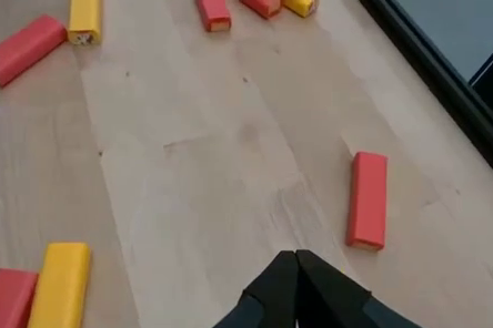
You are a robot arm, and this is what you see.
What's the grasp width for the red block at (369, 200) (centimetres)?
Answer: 2.6 centimetres
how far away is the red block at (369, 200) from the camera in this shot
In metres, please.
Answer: 0.256 metres
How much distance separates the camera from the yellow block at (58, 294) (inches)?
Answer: 7.9 inches
